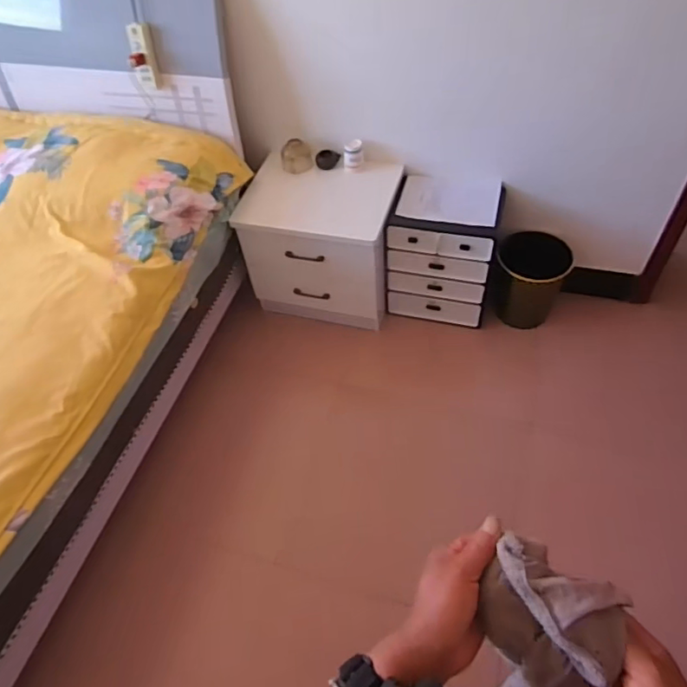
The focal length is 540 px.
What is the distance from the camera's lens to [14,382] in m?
1.23

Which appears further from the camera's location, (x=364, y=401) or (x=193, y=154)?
(x=364, y=401)

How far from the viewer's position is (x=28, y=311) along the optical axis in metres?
1.35

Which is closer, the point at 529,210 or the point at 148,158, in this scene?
the point at 148,158

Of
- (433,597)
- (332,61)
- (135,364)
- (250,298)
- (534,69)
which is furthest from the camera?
(250,298)

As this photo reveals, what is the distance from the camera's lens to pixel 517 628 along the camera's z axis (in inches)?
17.41

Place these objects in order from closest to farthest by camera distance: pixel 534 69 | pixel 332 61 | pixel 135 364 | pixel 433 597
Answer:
pixel 433 597 → pixel 135 364 → pixel 534 69 → pixel 332 61

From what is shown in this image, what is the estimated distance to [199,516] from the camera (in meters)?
1.52

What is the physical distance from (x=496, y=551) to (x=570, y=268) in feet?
4.90

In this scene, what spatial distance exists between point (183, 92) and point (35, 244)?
635 millimetres

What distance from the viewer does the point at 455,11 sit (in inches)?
60.04

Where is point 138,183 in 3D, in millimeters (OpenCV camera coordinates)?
(-574, -449, 1484)

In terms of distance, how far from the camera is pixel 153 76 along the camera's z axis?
5.270 feet

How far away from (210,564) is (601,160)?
5.235 ft

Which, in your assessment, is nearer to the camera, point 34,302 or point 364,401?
point 34,302

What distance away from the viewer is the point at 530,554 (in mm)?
443

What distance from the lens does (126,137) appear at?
1622 millimetres

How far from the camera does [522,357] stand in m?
2.06

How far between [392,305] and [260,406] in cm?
59.2

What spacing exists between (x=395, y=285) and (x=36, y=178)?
1.16 m

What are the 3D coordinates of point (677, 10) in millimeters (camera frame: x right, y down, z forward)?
(776, -772, 1254)

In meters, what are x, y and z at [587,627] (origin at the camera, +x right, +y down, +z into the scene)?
(0.184, 0.213, 0.408)

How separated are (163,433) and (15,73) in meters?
1.32
